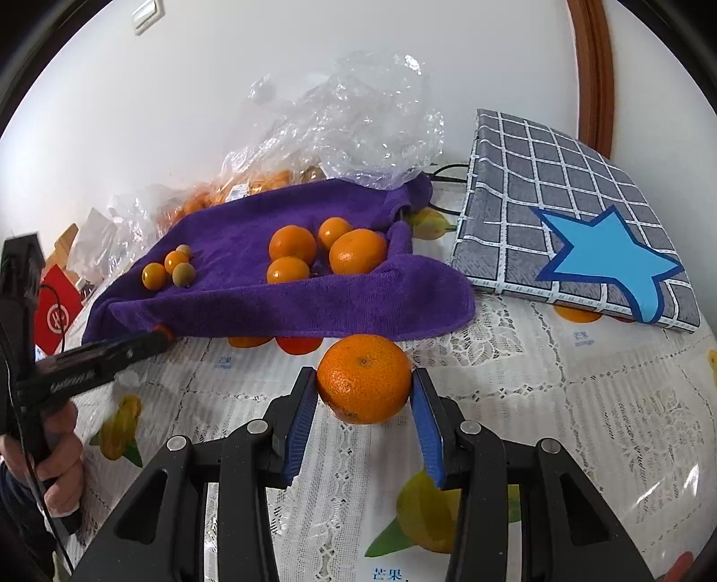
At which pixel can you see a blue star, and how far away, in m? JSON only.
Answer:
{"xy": [582, 224], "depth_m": 0.189}

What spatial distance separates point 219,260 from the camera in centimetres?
28.0

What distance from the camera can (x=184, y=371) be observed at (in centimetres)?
17.7

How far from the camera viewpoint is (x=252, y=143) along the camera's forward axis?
0.410m

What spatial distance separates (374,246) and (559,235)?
6.29 inches

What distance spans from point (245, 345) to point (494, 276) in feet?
0.591

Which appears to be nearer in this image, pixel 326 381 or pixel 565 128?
pixel 326 381

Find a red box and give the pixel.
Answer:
(56,313)

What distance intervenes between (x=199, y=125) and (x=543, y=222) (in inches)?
23.78

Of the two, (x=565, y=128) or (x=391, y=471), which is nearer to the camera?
(x=391, y=471)

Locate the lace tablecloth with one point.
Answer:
(582, 403)

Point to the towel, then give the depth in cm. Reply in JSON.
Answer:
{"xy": [313, 304], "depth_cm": 16.8}

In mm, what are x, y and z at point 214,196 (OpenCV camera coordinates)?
(-282, -203, 438)

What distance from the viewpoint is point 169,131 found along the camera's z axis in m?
0.397

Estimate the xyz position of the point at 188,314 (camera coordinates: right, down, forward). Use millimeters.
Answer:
(-139, 8, 188)

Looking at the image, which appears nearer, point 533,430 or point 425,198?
point 533,430

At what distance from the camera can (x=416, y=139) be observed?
270mm

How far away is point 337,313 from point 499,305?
0.351ft

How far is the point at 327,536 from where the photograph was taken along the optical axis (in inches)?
3.51

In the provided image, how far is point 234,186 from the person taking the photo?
417 millimetres
